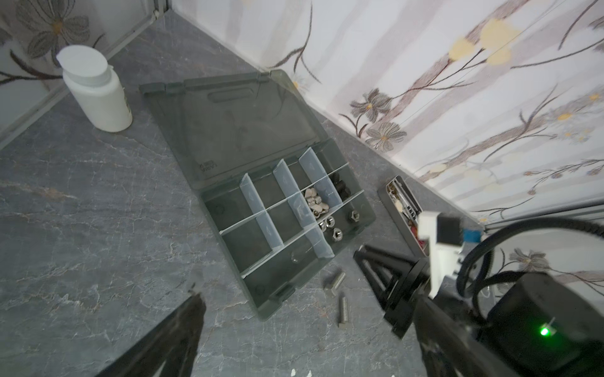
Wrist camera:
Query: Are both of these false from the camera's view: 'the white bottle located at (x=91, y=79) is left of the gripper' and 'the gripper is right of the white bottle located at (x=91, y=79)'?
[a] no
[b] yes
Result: a
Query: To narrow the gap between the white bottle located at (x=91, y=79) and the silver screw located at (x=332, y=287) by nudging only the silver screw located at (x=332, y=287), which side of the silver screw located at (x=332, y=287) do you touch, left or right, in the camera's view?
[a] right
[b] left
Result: a
